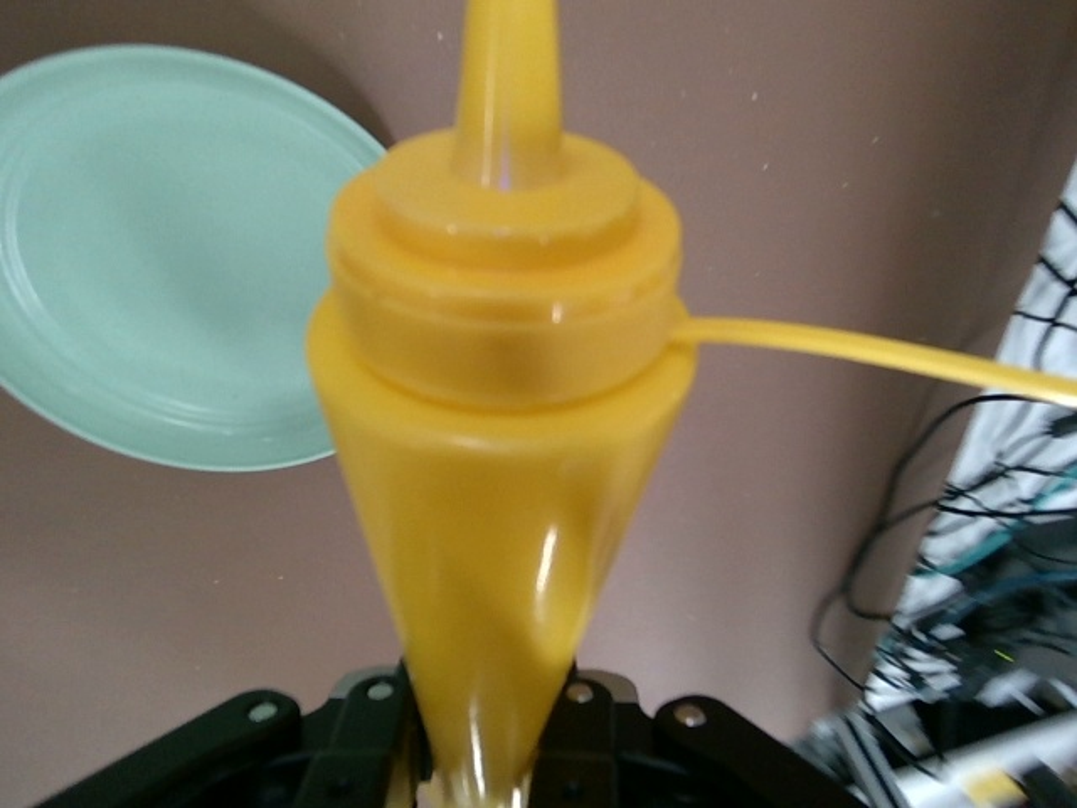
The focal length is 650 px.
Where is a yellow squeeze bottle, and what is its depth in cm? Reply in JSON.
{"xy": [502, 377], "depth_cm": 6.7}
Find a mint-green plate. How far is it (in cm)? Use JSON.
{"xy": [174, 177], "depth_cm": 25.8}
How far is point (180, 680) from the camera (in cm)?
49.3
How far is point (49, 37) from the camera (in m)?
0.23
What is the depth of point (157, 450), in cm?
32.2
